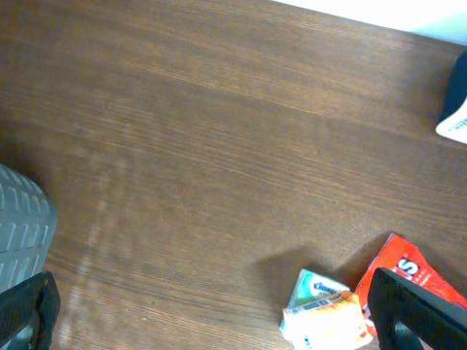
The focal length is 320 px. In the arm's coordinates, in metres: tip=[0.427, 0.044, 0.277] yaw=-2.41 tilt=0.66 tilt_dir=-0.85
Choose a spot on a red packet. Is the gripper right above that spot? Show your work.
Red packet: at (400, 258)
Where the gripper would land: (213, 252)
Error right in the picture: about 0.218 m
Error up in the picture: about -0.004 m
Picture right, in the arm's axes = (cos(yaw), sin(yaw)) = (cos(-2.41), sin(-2.41)) = (-0.744, -0.668)
Picture up, in the arm's axes = (-sin(yaw), cos(yaw)) = (0.668, -0.744)
Move = error right * picture right + error up * picture up = 0.218 * (-0.744, -0.668) + (-0.004) * (0.668, -0.744) = (-0.165, -0.143) m
Target = tip + move = (0.427, 0.044) + (-0.165, -0.143) = (0.262, -0.099) m
Distance to move = sqrt((-0.165)^2 + (-0.143)^2) = 0.218 m
Lined up (within 0.02 m)? 0.218 >= 0.02, so no
